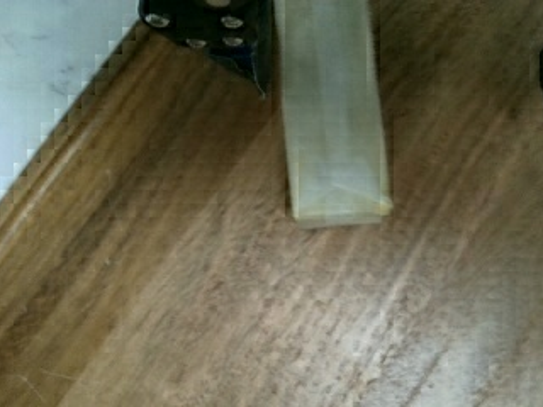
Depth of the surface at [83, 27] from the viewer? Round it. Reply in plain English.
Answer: The depth is 0.23 meters.
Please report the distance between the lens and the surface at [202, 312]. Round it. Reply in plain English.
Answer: The depth is 0.20 meters.
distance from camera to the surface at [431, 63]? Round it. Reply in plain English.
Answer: The surface at [431, 63] sits about 0.20 meters away.
